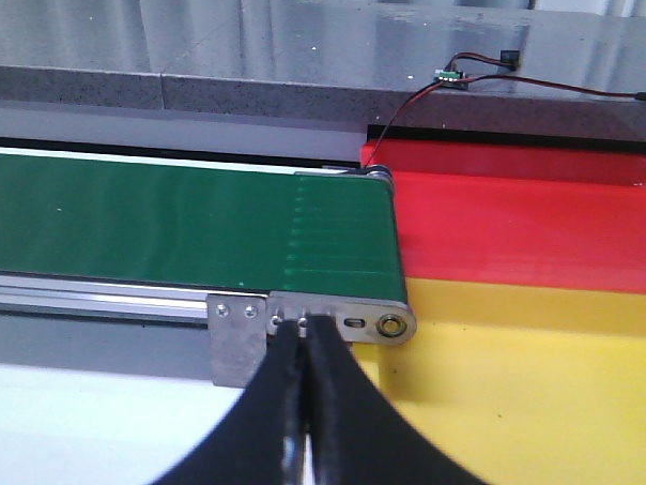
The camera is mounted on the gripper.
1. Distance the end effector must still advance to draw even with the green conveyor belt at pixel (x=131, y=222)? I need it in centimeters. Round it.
23 centimeters along the approach axis.
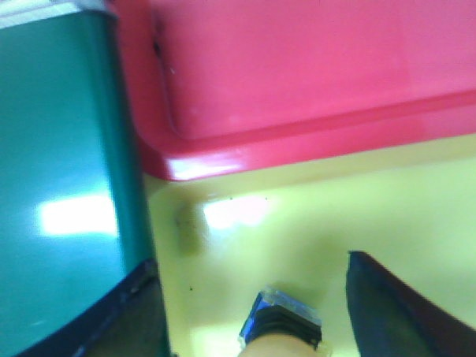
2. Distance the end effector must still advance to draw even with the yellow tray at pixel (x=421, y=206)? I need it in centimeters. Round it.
11 centimeters along the approach axis.
